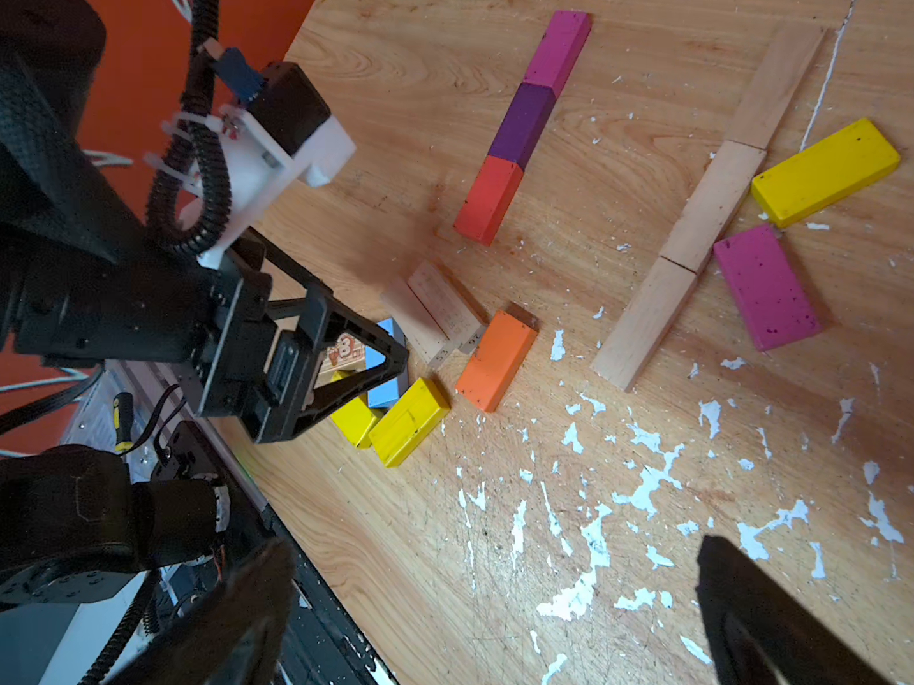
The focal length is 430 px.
Q: Would panning the wrist camera slightly left bring the plain wood block near [664, 291] nearer the image centre? Answer in JSON.
A: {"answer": "no"}
Q: If the image were mirrored left-to-right, which side would the yellow block near [847, 161] be on relative to the plain wood block near [664, 291], right or left? Answer in JSON.
A: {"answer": "left"}
Q: If this photo were flipped vertically, which side would the magenta block near [774, 307] be on, left or right? Answer in JSON.
A: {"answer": "right"}
Q: Scanning the photo from top to bottom, do you reach the yellow block near [847, 161] after the magenta block near [774, 307]? Answer in JSON.
A: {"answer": "no"}
Q: If this photo were flipped upside down, would the magenta block near [774, 307] appear below the yellow block near [847, 161]? Answer in JSON.
A: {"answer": "no"}
